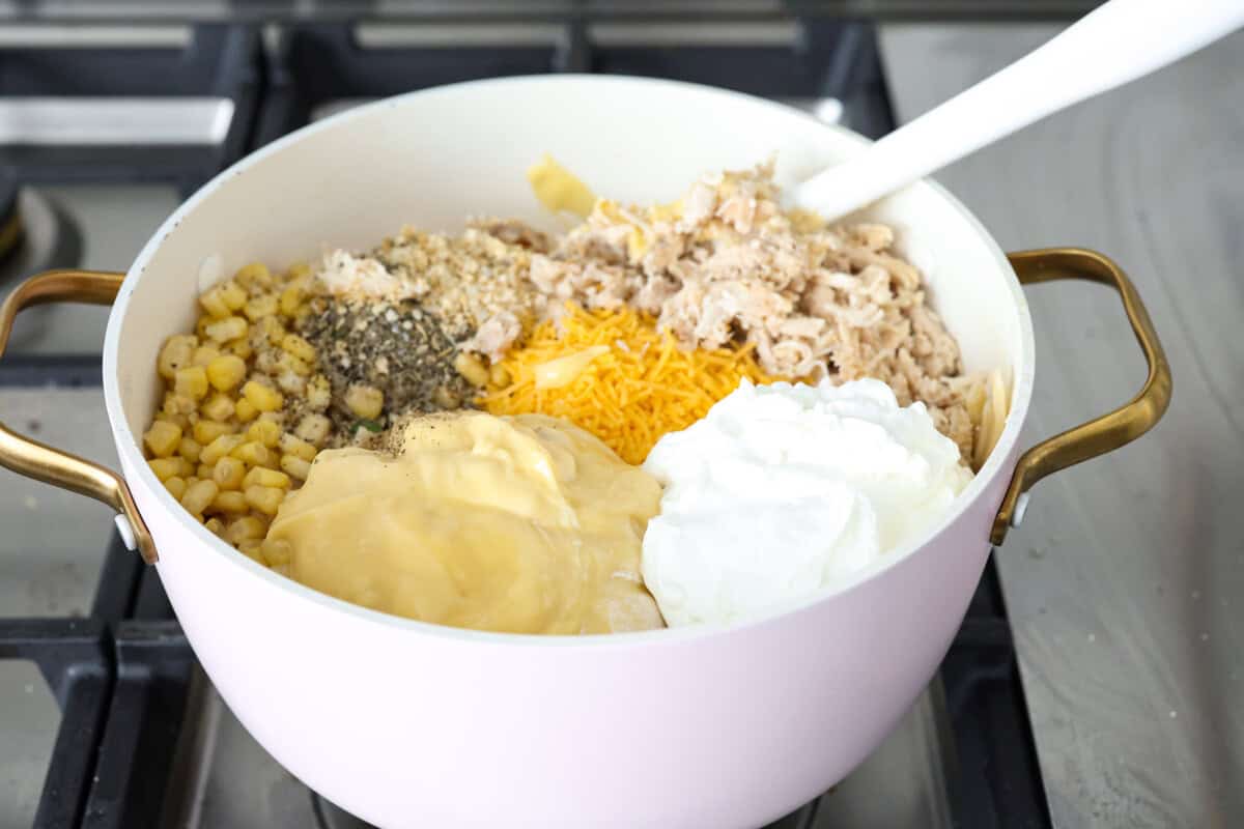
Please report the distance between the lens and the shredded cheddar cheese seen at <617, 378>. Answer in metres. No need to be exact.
0.57 m
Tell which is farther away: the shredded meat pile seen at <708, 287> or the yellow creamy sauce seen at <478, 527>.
The shredded meat pile
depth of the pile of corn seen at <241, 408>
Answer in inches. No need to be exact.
22 in
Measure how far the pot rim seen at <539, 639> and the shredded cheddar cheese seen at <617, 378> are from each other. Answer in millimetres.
144 mm
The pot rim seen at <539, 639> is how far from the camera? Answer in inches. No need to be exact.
17 in
